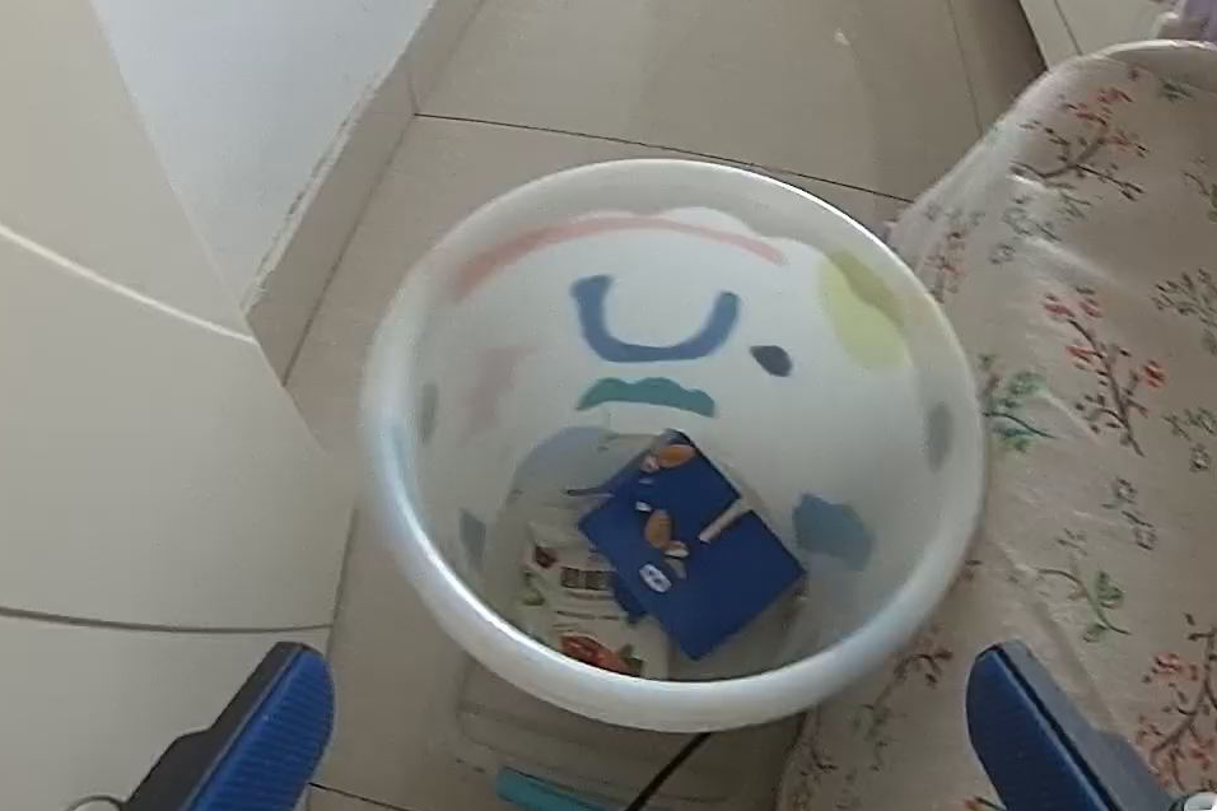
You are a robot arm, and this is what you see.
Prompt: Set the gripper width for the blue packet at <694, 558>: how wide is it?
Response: Roughly 9.7 centimeters.

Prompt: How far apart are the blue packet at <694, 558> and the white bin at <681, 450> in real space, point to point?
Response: Roughly 5.5 centimeters.

